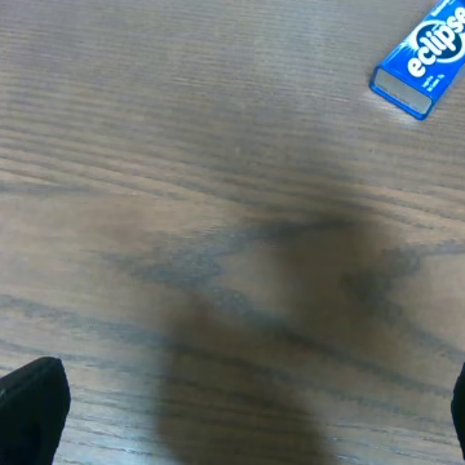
Relative to where the gripper currently aims, the blue Eclipse packet at (435, 41) lies 10.0 cm right and 6.6 cm up.
Counting only the direction the gripper points, the blue Eclipse packet at (435, 41) is ahead of the jaw tips by 18.8 cm.
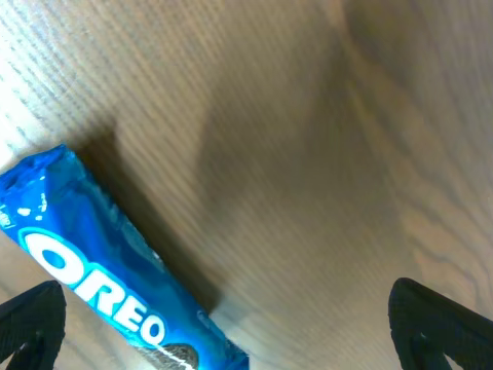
Counting only the direction the gripper points, the Oreo pack at (102, 272) is ahead of the jaw tips by 5.1 cm.
